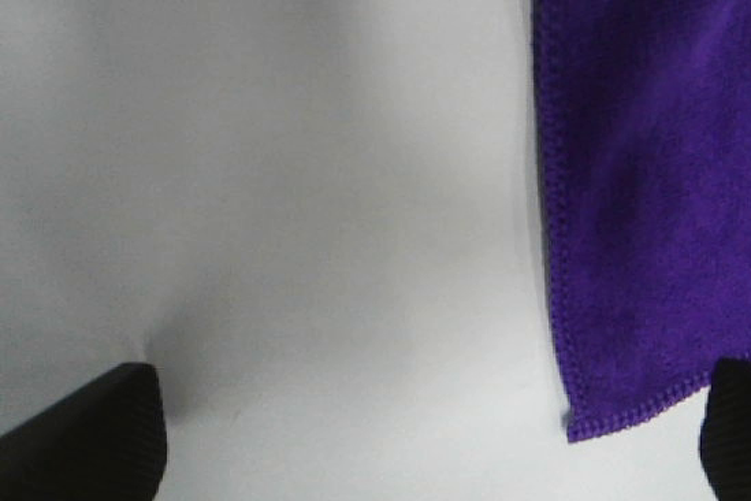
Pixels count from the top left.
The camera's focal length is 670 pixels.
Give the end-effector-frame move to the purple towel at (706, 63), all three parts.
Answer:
5.5 cm right, 5.6 cm up, 3.7 cm forward
